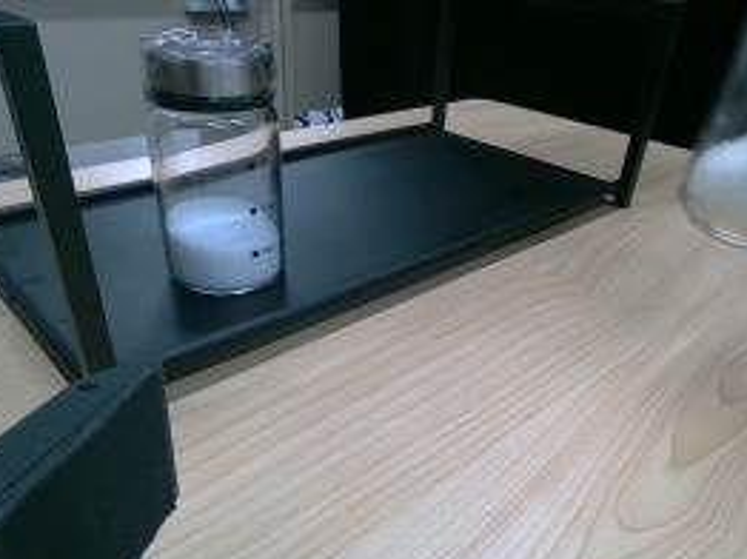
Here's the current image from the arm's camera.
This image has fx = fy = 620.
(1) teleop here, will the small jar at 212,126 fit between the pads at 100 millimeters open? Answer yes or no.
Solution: yes
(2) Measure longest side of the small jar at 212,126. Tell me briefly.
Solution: It's about 120 millimeters long.
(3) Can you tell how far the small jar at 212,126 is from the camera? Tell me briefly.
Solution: It's roughly 278 millimeters from the lens.
